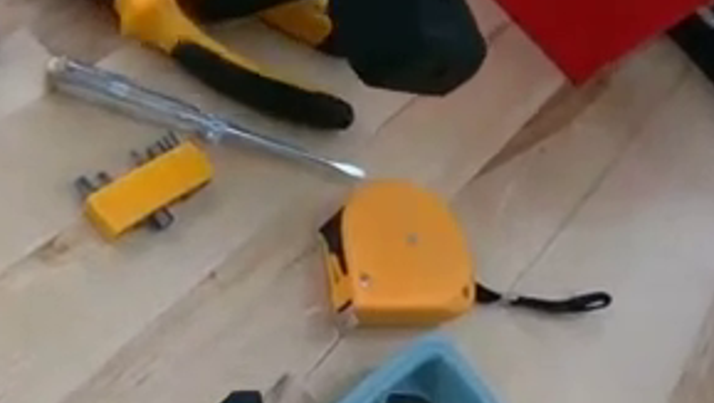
### Looking at this photo, is the surface at x=655, y=105 or the surface at x=139, y=399 farther from where the picture was taken?
surface at x=655, y=105

### Tell me how far into the scene the surface at x=263, y=147 sits, measured from the camera. Use mm.
331

### Camera distance of the surface at x=105, y=290? Use mm.
273

### Which object lies further away from the lens, the surface at x=532, y=337 or the surface at x=179, y=184?
surface at x=532, y=337

### Using depth, how far is the surface at x=532, y=337 from the surface at x=179, y=184? Use mm.
170

### Say the depth of the surface at x=265, y=389. Use mm.
286

### Give the 3D distance separating the surface at x=655, y=105 and the surface at x=263, y=147. Use mm.
261

